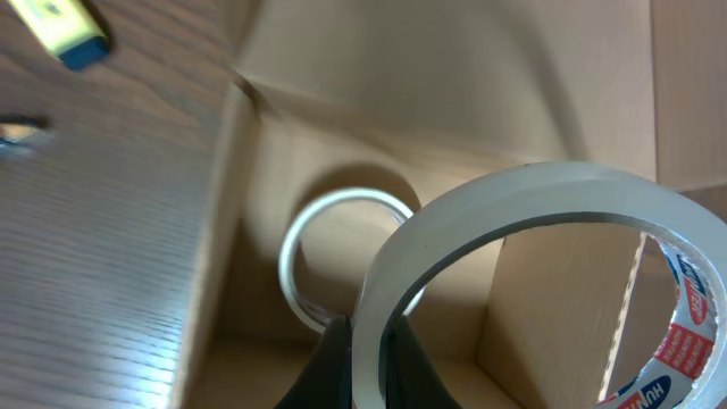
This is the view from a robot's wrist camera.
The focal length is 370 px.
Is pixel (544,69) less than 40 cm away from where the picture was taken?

yep

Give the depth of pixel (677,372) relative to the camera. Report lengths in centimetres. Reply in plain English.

Depth: 10.3 cm.

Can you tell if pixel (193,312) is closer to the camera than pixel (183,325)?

yep

